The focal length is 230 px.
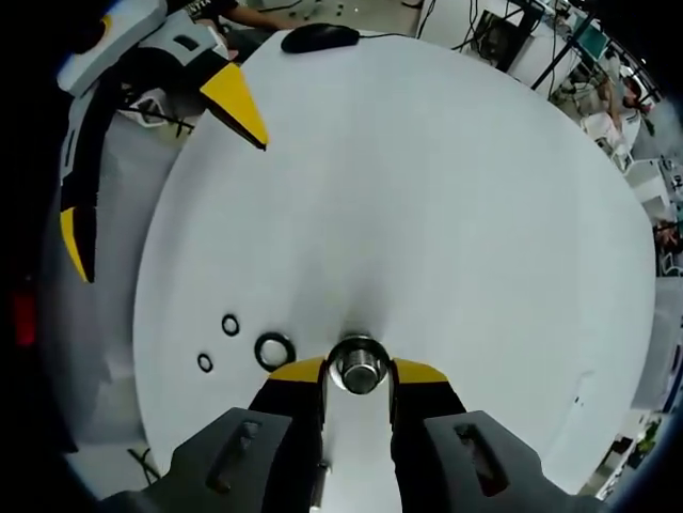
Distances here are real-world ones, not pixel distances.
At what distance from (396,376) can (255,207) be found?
0.165m

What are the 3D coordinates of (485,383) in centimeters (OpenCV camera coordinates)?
(12.2, 10.9, 15.5)

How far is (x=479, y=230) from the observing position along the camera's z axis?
173 millimetres

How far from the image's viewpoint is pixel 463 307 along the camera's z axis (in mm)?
165

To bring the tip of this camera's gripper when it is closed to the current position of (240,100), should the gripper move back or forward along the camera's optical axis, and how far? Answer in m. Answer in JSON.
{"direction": "back", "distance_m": 0.053}

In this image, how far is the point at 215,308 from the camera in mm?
167

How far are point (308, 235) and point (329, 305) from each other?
55mm

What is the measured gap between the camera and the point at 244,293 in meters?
0.168

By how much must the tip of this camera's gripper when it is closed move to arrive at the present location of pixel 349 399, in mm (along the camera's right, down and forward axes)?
(-4, 47, 31)

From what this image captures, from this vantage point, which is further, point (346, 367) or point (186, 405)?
point (186, 405)

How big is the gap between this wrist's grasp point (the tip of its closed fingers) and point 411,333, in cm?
5.8

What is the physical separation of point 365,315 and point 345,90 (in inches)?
8.97

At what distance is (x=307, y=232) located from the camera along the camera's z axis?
0.174 meters

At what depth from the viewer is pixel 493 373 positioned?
15.6 cm

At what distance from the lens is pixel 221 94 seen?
67 mm

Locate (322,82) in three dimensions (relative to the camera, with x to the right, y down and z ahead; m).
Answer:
(-0.030, -0.202, 0.196)

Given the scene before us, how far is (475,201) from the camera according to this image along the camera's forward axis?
6.93 inches

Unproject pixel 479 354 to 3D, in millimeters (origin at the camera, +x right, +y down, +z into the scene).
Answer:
(111, 79, 159)

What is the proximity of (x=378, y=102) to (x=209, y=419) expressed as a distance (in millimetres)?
367

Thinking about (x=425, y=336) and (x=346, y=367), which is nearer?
(x=346, y=367)

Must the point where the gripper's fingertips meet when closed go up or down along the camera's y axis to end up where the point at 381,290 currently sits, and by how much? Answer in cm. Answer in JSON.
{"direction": "up", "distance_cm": 4.1}

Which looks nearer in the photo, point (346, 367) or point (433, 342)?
point (346, 367)

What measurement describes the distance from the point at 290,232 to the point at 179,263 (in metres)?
0.118

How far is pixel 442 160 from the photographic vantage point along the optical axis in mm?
181

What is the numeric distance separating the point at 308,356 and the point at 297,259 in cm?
7.6
